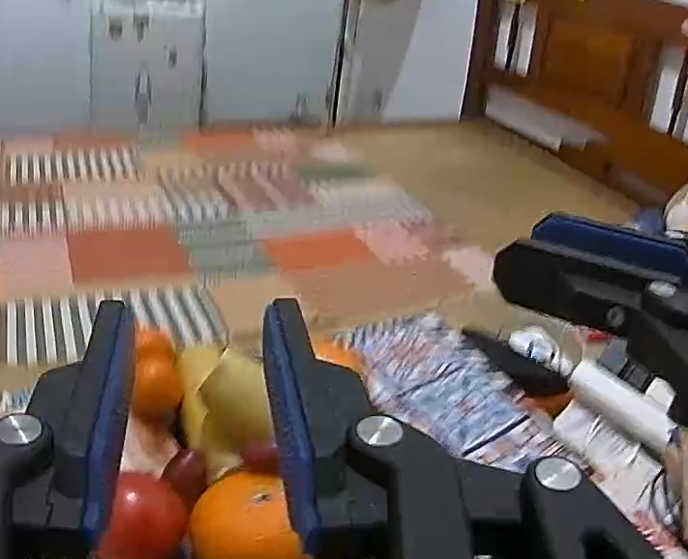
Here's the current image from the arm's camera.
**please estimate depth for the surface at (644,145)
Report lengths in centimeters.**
About 132.7 cm from the camera.

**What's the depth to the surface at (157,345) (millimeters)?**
Close to 340 mm.

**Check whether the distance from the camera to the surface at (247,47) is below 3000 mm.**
Yep.

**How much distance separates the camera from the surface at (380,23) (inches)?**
It's roughly 83.1 in from the lens.

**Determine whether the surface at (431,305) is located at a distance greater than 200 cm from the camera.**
Nope.

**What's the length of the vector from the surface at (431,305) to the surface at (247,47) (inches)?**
It's about 65.2 in.

